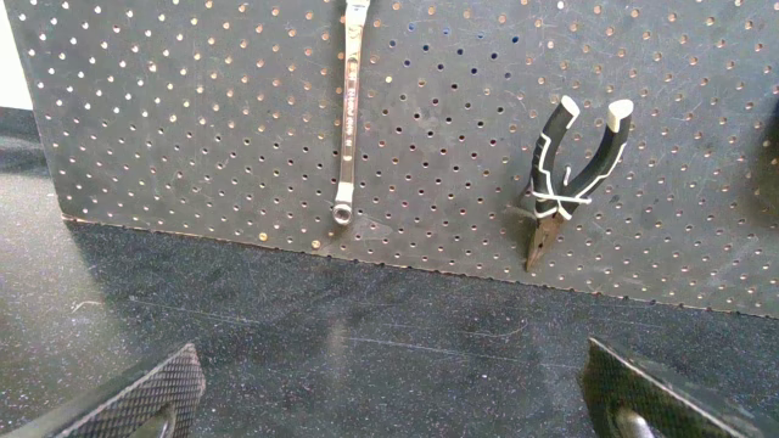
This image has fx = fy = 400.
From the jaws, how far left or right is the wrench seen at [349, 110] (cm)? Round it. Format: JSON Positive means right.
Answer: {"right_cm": -4}
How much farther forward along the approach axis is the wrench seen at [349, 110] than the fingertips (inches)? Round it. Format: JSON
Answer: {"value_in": 10}
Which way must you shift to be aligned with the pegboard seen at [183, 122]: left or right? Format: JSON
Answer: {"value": "left"}
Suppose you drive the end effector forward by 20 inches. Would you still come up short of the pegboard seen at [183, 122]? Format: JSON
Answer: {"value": false}
